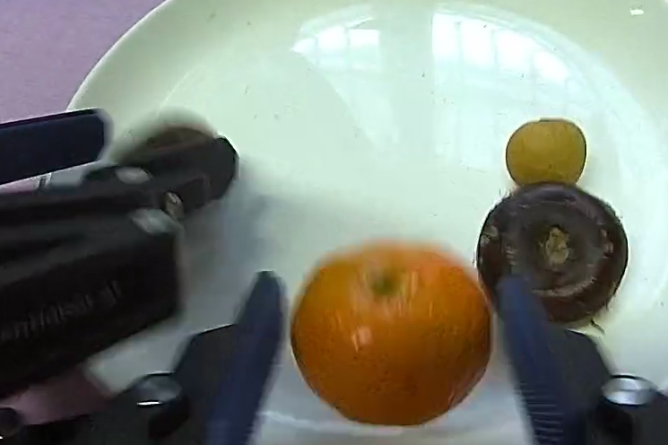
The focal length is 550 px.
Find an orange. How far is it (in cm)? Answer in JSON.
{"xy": [388, 321], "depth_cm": 9.6}
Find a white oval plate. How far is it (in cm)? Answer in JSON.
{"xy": [368, 71], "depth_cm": 23.5}
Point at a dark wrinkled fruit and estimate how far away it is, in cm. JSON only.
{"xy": [552, 237], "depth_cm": 14.7}
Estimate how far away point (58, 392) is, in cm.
15.1
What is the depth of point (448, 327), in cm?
9.7
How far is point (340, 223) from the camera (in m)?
0.185
